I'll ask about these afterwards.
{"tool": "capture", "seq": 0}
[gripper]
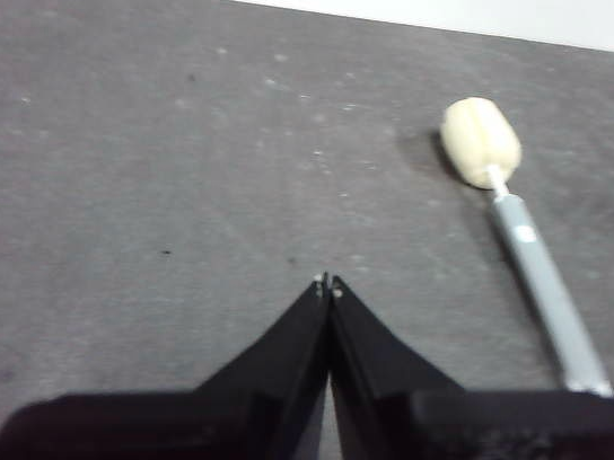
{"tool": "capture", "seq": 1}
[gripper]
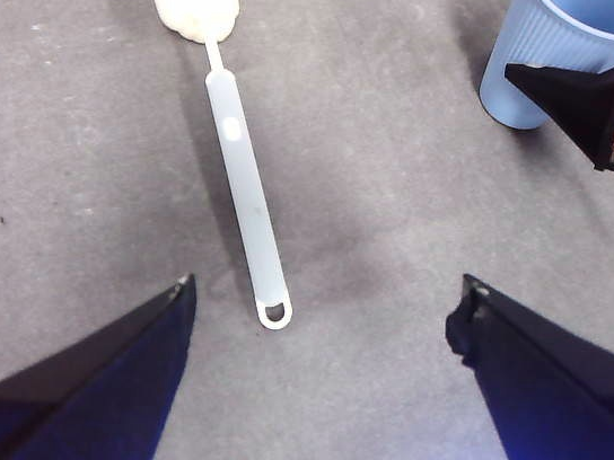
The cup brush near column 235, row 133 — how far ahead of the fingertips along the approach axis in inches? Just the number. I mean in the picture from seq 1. 8.2
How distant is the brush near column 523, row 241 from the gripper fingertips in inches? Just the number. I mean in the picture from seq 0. 10.1
